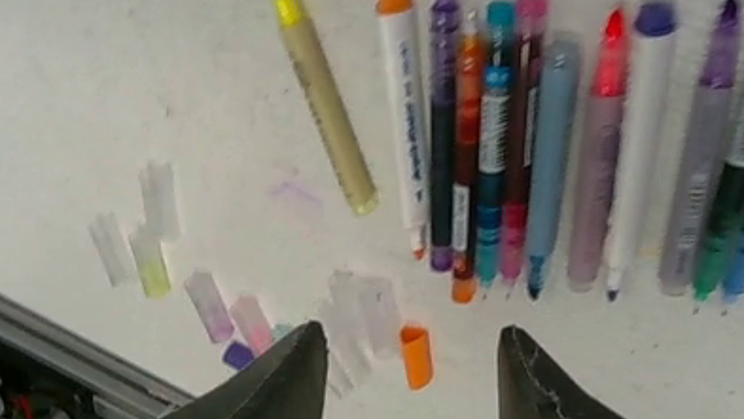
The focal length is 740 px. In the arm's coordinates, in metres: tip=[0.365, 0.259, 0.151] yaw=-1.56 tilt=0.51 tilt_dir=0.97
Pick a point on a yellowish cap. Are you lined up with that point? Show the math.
Yellowish cap: pixel (286, 2)
Spot straight below the gripper: (583, 114)
Gap right in the image ≈ -0.113 m
Gap up in the image ≈ 0.022 m
Image right, in the arm's axes = (cos(yaw), sin(yaw)) = (cos(-1.56), sin(-1.56)) = (0.011, -1.000)
Image up, in the arm's axes = (-sin(yaw), cos(yaw)) = (1.000, 0.011)
Move = gap right × image right + gap up × image up = -0.113 × (0.011, -1.000) + 0.022 × (1.000, 0.011) = (0.021, 0.113) m
Goal = tip + move = (0.365, 0.259) + (0.021, 0.113) = (0.386, 0.372) m
Distance to move = √(0.021² + 0.113²) = 0.115 m
Lined up (within 0.02 m)? 0.115 ≥ 0.02, so no
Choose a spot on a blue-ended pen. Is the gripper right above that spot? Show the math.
Blue-ended pen: pixel (561, 59)
Spot straight below the gripper: (583, 114)
Gap right in the image ≈ -0.009 m
Gap up in the image ≈ 0.017 m
Image right, in the arm's axes = (cos(yaw), sin(yaw)) = (cos(-1.56), sin(-1.56)) = (0.011, -1.000)
Image up, in the arm's axes = (-sin(yaw), cos(yaw)) = (1.000, 0.011)
Move = gap right × image right + gap up × image up = -0.009 × (0.011, -1.000) + 0.017 × (1.000, 0.011) = (0.017, 0.009) m
Goal = tip + move = (0.365, 0.259) + (0.017, 0.009) = (0.382, 0.268) m
Distance to move = √(0.017² + 0.009²) = 0.019 m
Lined up (within 0.02 m)? 0.019 < 0.02, so yes
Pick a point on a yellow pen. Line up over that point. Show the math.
Yellow pen: pixel (300, 38)
Spot straight below the gripper: (583, 114)
Gap right in the image ≈ -0.108 m
Gap up in the image ≈ 0.010 m
Image right, in the arm's axes = (cos(yaw), sin(yaw)) = (cos(-1.56), sin(-1.56)) = (0.011, -1.000)
Image up, in the arm's axes = (-sin(yaw), cos(yaw)) = (1.000, 0.011)
Move = gap right × image right + gap up × image up = -0.108 × (0.011, -1.000) + 0.010 × (1.000, 0.011) = (0.009, 0.108) m
Goal = tip + move = (0.365, 0.259) + (0.009, 0.108) = (0.374, 0.367) m
Distance to move = √(0.009² + 0.108²) = 0.108 m
Lined up before moving (within 0.02 m)? 0.108 ≥ 0.02, so no
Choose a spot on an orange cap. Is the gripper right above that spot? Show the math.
Orange cap: pixel (413, 338)
Spot straight below the gripper: (583, 114)
Gap right in the image ≈ -0.066 m
Gap up in the image ≈ -0.125 m
Image right, in the arm's axes = (cos(yaw), sin(yaw)) = (cos(-1.56), sin(-1.56)) = (0.011, -1.000)
Image up, in the arm's axes = (-sin(yaw), cos(yaw)) = (1.000, 0.011)
Move = gap right × image right + gap up × image up = -0.066 × (0.011, -1.000) + (-0.125) × (1.000, 0.011) = (-0.126, 0.065) m
Goal = tip + move = (0.365, 0.259) + (-0.126, 0.065) = (0.239, 0.324) m
Distance to move = √((-0.126)² + 0.065²) = 0.142 m
Lined up (within 0.02 m)? 0.142 ≥ 0.02, so no
